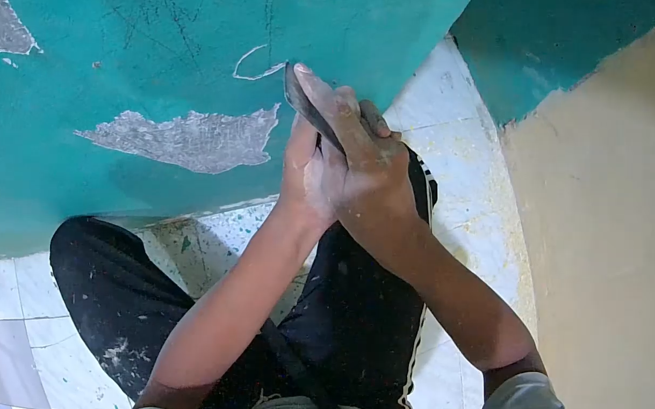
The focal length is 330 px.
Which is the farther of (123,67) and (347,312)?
(347,312)

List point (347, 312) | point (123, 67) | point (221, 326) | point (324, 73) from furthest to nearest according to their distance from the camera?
1. point (347, 312)
2. point (221, 326)
3. point (324, 73)
4. point (123, 67)

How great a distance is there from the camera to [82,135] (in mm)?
206

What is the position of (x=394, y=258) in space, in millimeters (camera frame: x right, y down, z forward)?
(59, 47, 281)

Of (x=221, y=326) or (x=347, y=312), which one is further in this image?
(x=347, y=312)

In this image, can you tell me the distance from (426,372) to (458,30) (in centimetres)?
107.7

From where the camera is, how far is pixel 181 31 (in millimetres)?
147

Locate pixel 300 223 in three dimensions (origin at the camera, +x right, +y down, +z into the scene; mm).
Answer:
(-24, 17, 298)

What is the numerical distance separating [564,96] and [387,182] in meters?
0.774

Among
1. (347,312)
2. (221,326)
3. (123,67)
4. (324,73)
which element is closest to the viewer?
(123,67)

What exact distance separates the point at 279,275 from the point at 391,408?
0.297 meters

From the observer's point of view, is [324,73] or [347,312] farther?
[347,312]

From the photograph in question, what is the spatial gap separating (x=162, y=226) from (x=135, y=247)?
0.912ft

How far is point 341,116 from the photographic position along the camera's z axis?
0.208 meters

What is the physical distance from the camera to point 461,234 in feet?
2.941

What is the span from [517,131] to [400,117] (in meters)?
0.381

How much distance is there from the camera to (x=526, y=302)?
907 millimetres

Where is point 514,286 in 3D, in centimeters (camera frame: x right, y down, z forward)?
(59.5, 26.4, 90.0)

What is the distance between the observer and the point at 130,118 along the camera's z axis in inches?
8.61

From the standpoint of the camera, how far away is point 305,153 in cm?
26.1

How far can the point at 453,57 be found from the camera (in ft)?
3.235

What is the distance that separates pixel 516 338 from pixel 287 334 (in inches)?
11.96

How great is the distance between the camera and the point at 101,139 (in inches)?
8.98
